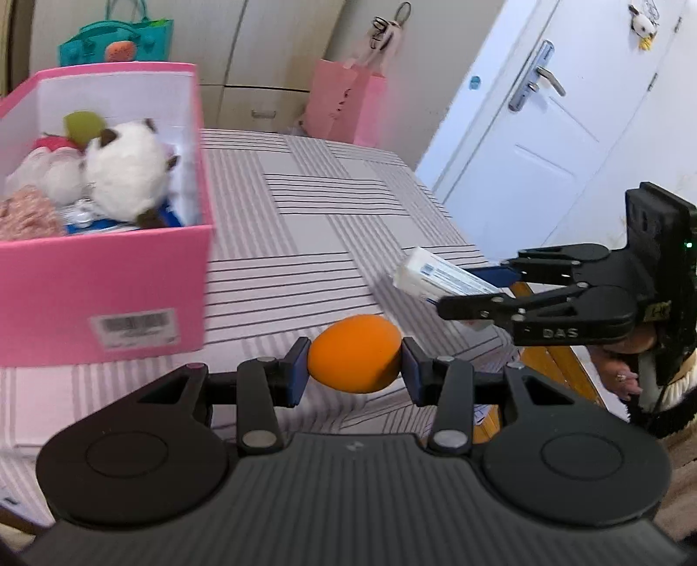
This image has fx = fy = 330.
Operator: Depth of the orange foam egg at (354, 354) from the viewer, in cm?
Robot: In this image, the depth of the orange foam egg at (354, 354) is roughly 13.3 cm.
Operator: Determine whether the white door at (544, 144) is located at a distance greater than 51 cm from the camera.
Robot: Yes.
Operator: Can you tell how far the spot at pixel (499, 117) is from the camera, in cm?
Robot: The spot at pixel (499, 117) is at a depth of 70.0 cm.
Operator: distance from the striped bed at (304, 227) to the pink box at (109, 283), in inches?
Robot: The Euclidean distance from the striped bed at (304, 227) to the pink box at (109, 283) measures 8.9 in.
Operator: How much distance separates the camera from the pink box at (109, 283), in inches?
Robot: The depth of the pink box at (109, 283) is 4.7 in.
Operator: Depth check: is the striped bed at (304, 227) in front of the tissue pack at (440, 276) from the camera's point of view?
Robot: No.
